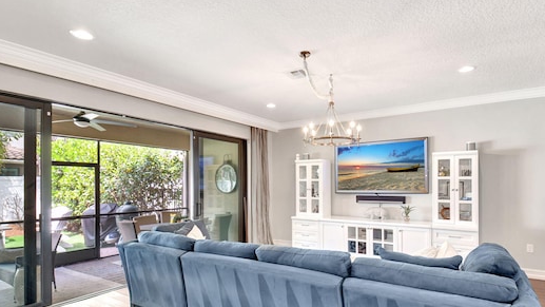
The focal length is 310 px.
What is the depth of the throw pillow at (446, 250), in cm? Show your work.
Opposite edges: (436, 254), (458, 254)
True span: about 16.4 cm
Apparent span = 458 - 436 = 22 px
Distance = focal length * true span / apparent span = 310 * 16.4 / 22 = 231.1 cm
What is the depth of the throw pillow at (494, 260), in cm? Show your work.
Opposite edges: (463, 259), (520, 269)
True span: about 33.7 cm
Apparent span = sqrt((520 - 463)^2 + (269 - 259)^2) = 58 px
Distance = focal length * true span / apparent span = 310 * 33.7 / 58 = 180.1 cm
